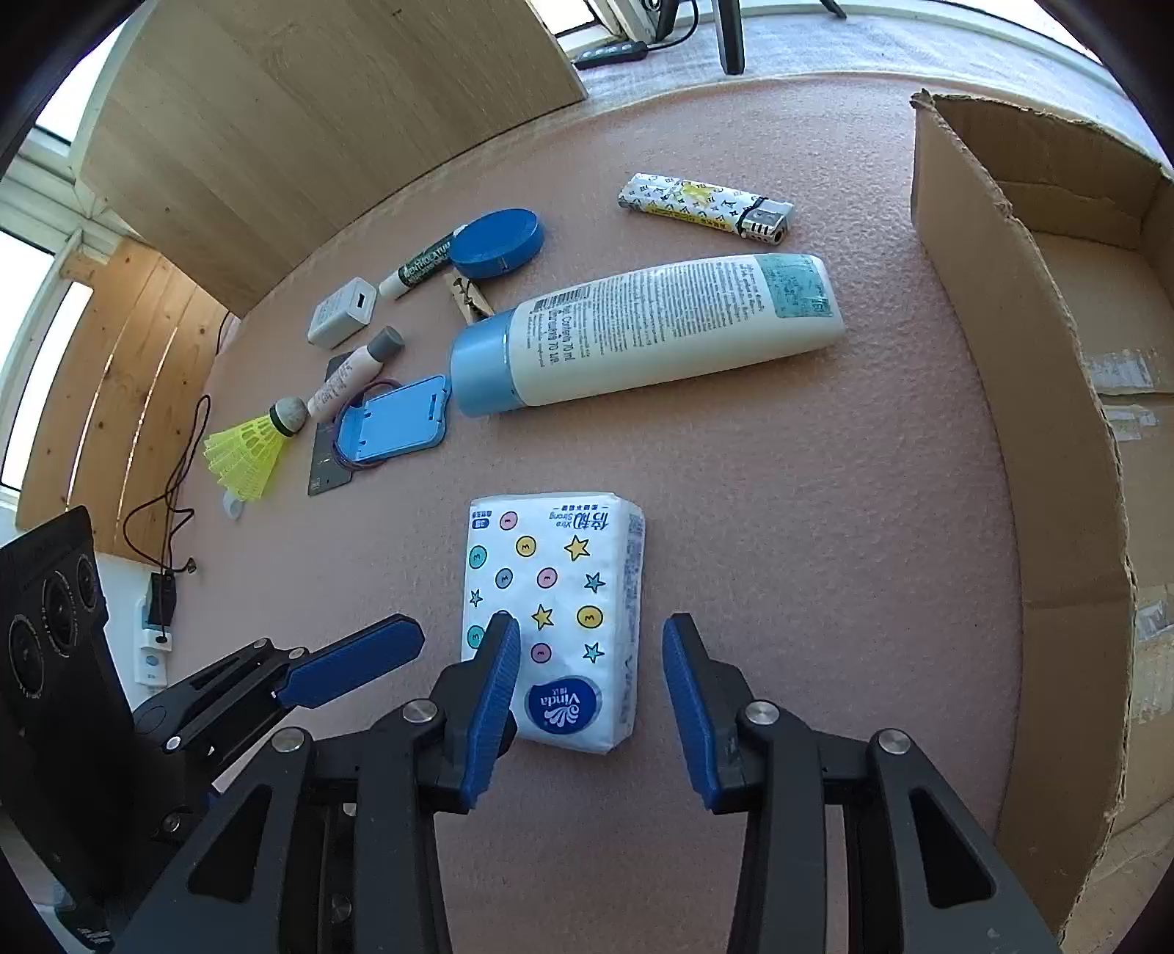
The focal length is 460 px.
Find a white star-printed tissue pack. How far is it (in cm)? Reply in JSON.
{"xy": [555, 616], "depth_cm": 13.0}
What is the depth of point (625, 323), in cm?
13.9
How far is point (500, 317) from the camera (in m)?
0.164
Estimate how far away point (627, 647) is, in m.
0.132
